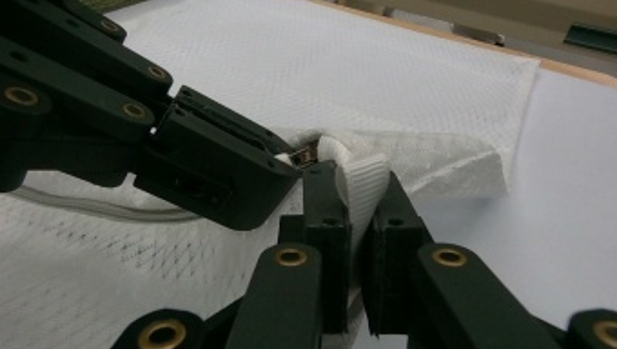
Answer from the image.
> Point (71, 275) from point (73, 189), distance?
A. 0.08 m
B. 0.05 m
B.
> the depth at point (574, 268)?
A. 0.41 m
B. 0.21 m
B.
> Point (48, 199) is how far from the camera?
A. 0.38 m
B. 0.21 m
B.
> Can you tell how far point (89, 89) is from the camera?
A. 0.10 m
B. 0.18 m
A.
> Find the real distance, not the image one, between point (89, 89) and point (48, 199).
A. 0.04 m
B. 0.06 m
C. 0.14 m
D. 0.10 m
C.
